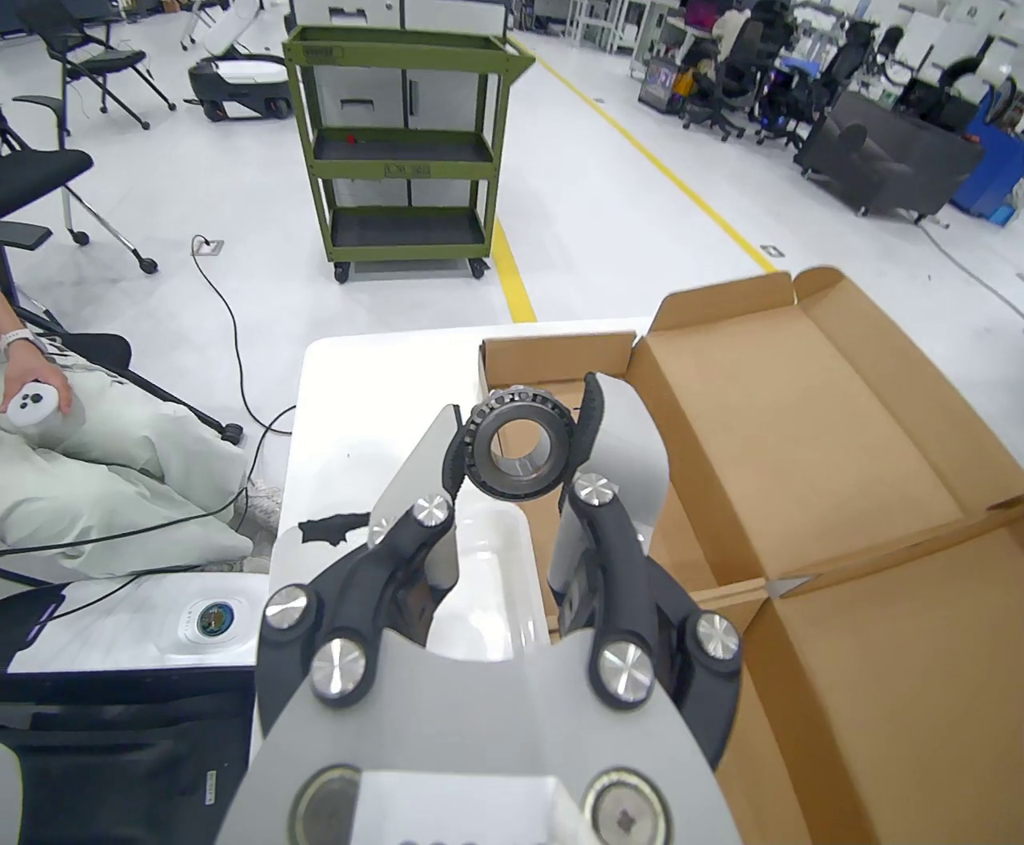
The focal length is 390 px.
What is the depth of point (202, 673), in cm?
49.7
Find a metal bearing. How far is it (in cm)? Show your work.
Position in the image: (514, 479)
Edge pixels: (509, 500), (524, 386)
Apparent size = sqrt((524 - 509)^2 + (500 - 386)^2) = 115 px
Real size: about 3.7 cm
Depth = focal length * real size / apparent size = 390 * 3.7 / 115 = 12.5 cm
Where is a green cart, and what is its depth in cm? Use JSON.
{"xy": [389, 118], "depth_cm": 141.4}
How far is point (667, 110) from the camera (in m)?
3.374
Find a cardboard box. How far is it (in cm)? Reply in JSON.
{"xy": [837, 479], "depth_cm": 35.0}
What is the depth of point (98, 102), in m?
2.535
